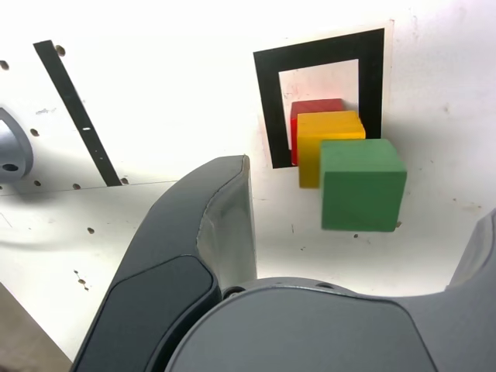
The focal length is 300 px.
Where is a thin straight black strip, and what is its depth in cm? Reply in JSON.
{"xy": [45, 49], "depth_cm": 26.5}
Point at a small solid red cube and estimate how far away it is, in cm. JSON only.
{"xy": [319, 105], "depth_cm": 24.7}
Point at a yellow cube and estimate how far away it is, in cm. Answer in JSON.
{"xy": [318, 127], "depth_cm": 19.1}
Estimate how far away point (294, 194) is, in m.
0.305
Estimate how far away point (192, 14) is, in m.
0.231
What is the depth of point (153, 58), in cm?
25.4
